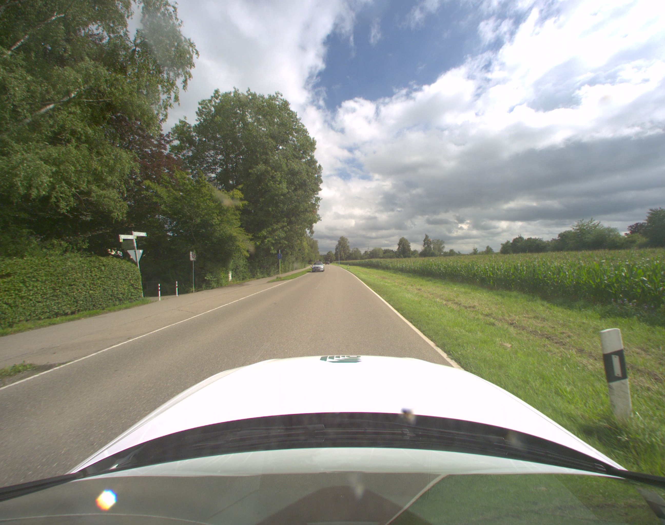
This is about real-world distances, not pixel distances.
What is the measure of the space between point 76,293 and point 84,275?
2.50ft

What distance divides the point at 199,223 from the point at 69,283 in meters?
9.39

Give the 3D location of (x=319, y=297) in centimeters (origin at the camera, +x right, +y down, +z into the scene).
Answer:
(-78, 155, 1075)

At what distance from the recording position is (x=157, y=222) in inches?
697

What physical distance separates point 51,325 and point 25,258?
3681mm

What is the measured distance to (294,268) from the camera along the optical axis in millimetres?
58733

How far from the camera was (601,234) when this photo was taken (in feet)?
232

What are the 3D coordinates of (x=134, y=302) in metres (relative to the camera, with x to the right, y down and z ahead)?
(-9.93, 2.03, 12.21)

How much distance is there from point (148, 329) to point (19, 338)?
3902 millimetres

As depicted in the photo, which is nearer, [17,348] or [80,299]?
[17,348]

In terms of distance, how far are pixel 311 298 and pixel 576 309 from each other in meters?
9.19

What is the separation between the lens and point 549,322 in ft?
21.2

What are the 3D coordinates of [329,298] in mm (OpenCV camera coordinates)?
(-315, 1530, 10383)

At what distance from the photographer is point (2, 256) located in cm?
916

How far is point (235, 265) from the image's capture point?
24.8 m

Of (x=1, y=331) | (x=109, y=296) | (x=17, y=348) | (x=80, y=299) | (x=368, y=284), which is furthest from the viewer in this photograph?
(x=368, y=284)

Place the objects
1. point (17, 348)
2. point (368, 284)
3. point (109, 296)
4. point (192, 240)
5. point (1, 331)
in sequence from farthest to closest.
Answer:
point (192, 240)
point (368, 284)
point (109, 296)
point (1, 331)
point (17, 348)

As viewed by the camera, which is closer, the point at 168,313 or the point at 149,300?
the point at 168,313

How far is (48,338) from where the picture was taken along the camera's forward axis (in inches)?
259

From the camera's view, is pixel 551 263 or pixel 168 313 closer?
pixel 168 313

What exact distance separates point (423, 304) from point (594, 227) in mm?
106395

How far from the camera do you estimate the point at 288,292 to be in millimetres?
12961

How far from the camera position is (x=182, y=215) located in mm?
17797
